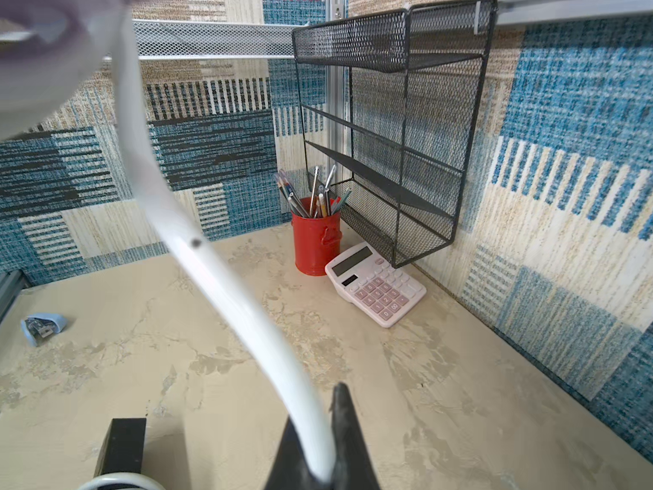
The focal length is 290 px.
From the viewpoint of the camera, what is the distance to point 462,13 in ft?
1.16

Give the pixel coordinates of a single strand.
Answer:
[224,292]

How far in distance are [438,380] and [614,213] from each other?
0.848 ft

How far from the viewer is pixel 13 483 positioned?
0.29 meters

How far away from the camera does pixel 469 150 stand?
40.4cm

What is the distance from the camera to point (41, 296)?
518 mm

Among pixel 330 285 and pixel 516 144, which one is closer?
pixel 516 144

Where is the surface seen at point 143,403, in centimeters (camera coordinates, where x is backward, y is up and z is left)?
(-35.6, -18.6, 23.1)

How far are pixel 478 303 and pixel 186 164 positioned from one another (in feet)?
2.11

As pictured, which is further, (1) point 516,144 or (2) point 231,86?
(2) point 231,86

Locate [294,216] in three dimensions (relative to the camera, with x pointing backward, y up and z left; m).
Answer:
(-0.516, 0.048, 0.058)

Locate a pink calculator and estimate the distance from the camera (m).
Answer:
[375, 283], 0.501 m

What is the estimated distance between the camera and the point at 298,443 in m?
0.07

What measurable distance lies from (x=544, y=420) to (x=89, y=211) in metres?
0.84

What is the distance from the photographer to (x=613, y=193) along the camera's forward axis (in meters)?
0.30

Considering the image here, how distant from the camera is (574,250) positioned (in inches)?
13.69

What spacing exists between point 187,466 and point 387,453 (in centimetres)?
21.2

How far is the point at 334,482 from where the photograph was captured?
0.207 ft

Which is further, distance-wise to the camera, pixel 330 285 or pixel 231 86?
pixel 231 86
